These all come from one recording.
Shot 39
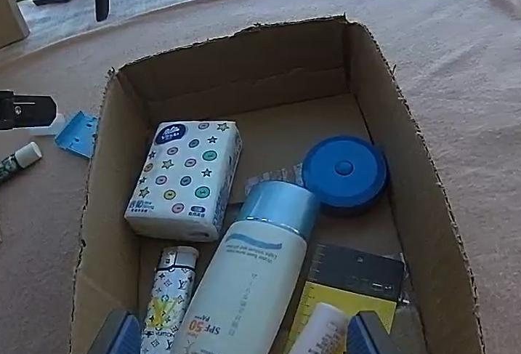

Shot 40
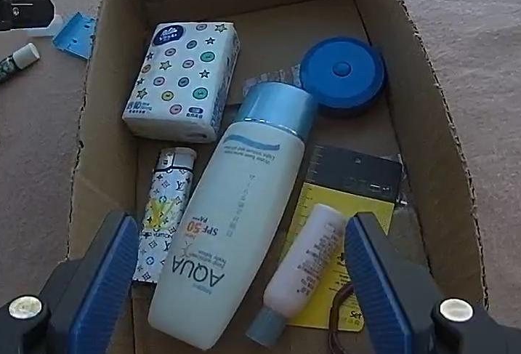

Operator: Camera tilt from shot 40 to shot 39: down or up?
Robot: up
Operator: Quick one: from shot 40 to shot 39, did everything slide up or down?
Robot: down
